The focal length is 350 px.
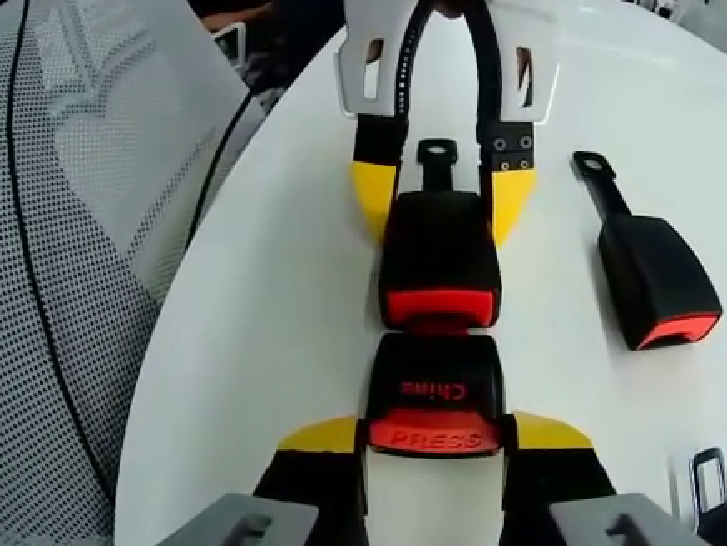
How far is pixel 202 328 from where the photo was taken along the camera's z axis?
0.174m

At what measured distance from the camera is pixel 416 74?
1.127ft

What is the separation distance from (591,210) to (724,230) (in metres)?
0.125

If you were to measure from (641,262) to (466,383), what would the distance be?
10.1 cm

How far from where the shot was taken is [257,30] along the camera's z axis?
4.548ft

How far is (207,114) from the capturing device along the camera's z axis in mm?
260

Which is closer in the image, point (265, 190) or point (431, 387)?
point (431, 387)

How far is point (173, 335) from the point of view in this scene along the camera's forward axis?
6.86 inches

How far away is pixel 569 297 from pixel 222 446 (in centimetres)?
17.8

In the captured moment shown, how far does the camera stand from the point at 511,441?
9.0cm

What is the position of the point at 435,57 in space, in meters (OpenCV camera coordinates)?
(0.080, -0.272, 0.379)

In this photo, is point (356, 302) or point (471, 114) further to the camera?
point (471, 114)

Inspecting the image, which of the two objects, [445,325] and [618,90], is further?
[618,90]

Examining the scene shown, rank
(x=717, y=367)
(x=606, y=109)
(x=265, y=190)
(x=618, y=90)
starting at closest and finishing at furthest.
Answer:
(x=717, y=367), (x=265, y=190), (x=606, y=109), (x=618, y=90)

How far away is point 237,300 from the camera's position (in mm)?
182

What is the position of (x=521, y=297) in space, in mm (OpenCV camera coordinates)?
(75, 12, 157)

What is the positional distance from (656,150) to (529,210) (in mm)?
174

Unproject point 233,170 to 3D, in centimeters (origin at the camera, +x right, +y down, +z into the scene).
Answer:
(-10.7, -8.1, 26.5)

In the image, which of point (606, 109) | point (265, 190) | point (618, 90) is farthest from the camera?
point (618, 90)

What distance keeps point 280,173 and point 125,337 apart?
0.516 feet

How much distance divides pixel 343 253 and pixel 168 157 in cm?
16.3

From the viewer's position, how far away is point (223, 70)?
26.9 cm

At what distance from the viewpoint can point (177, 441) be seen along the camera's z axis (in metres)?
0.136
